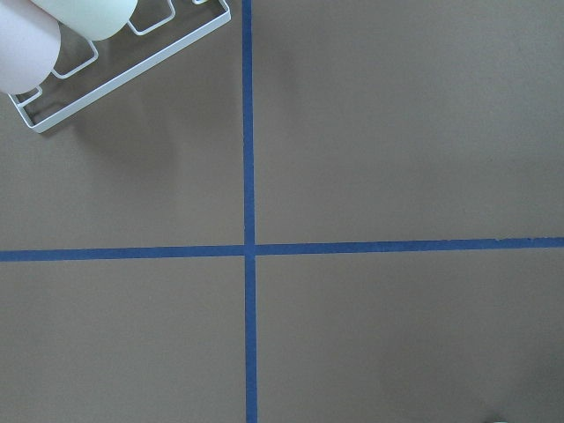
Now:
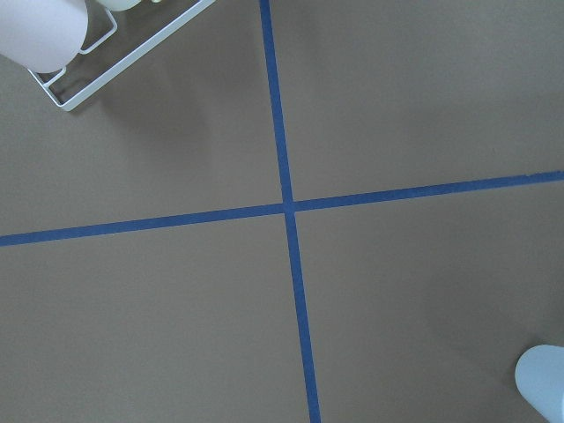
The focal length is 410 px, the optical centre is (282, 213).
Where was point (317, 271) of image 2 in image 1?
[272, 320]
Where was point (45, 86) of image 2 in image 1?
[19, 106]
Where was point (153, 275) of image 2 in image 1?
[102, 307]
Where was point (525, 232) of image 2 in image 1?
[491, 298]
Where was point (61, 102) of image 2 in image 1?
[33, 123]
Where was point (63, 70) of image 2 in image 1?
[39, 92]
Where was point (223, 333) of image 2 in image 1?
[166, 377]
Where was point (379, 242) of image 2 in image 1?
[339, 295]
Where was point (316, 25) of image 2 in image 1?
[296, 72]
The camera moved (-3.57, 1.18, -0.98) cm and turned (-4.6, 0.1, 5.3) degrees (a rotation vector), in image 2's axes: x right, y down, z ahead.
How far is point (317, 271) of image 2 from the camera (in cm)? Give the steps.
In image 1: (272, 320)
Lens distortion: small
With the camera's turn undone = (272, 320) rotated by (4.6, -0.1, -5.3) degrees = (280, 286)
Parallax in x = 280 - 317 = -37 px
Pixels from centre = 280 - 282 = -2 px
Depth = (focal length * move right - pixels from centre * move ahead) / parallax = (410 * (-3.57) - (-2) * (-0.98)) / (-37) = (-1463.7 - 1.96) / (-37) = -1465.66 / (-37) = 39.6 cm
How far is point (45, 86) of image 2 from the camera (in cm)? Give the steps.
In image 1: (19, 106)
Lens distortion: small
With the camera's turn undone = (19, 106) rotated by (4.6, -0.1, -5.3) degrees = (2, 96)
Parallax in x = 2 - 45 = -43 px
Pixels from centre = 2 - 282 = -280 px
Depth = (focal length * move right - pixels from centre * move ahead) / parallax = (410 * (-3.57) - (-280) * (-0.98)) / (-43) = (-1463.7 - 274.4) / (-43) = -1738.1 / (-43) = 40.4 cm
